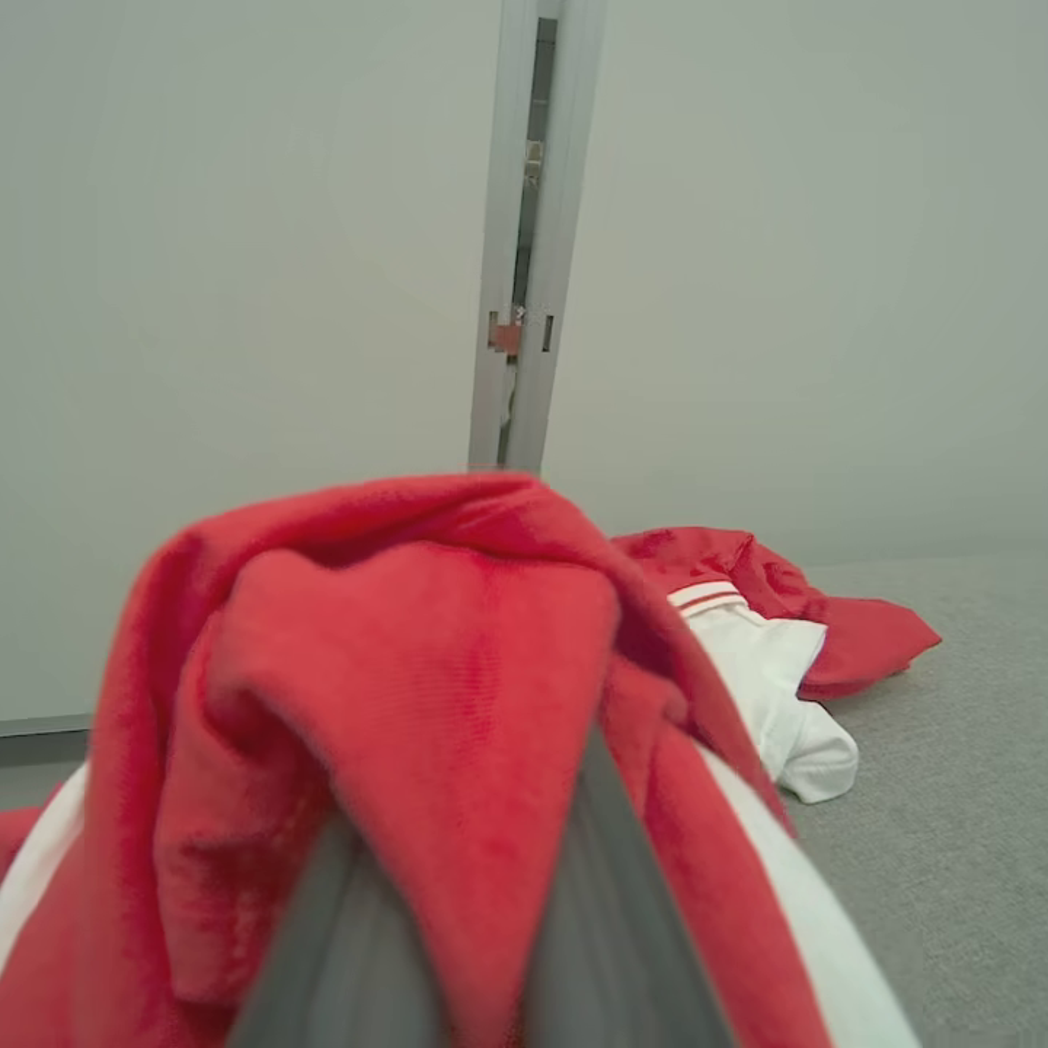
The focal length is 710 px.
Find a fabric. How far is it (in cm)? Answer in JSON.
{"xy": [764, 649], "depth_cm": 36.8}
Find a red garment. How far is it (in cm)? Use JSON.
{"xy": [881, 635], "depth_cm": 39.3}
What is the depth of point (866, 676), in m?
0.38
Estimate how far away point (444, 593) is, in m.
0.09
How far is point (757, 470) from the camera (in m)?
0.82
